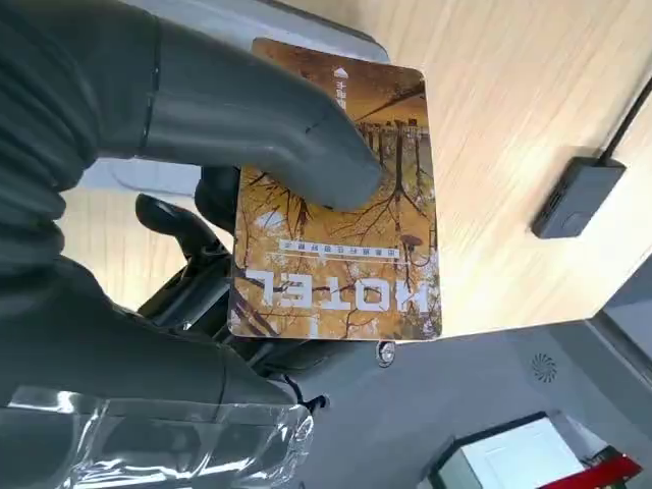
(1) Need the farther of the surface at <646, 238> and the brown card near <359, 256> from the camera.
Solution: the surface at <646, 238>
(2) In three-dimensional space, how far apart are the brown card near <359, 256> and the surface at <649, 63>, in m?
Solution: 0.291 metres
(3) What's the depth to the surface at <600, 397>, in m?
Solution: 1.156 metres
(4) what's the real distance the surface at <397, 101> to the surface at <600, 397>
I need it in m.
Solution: 1.353 metres
